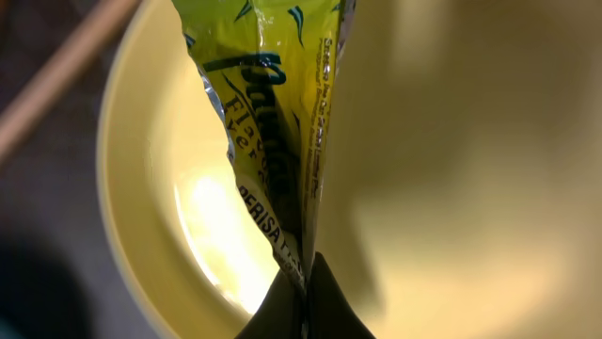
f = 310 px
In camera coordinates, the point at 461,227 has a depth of 12.1 centimeters.
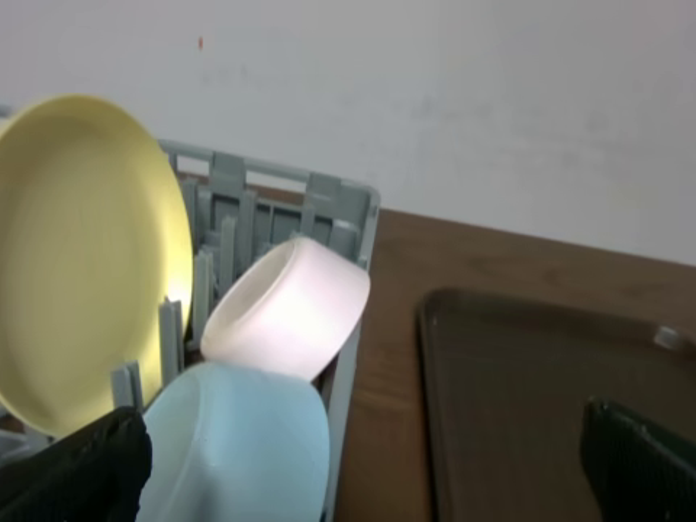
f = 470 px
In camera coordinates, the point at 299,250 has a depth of 28.3 centimeters.
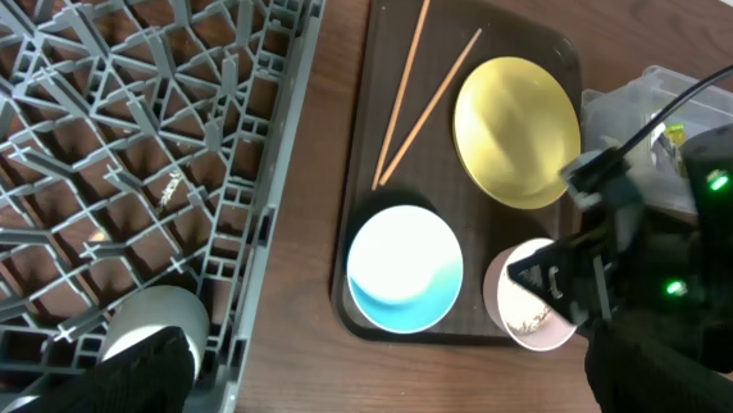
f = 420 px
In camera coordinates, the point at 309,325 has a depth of 41.6 centimeters.
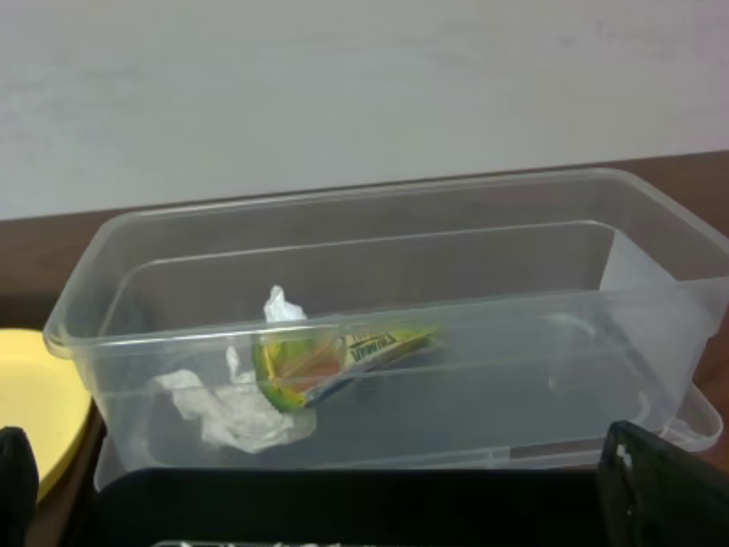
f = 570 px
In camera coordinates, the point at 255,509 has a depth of 26.0 centimeters.
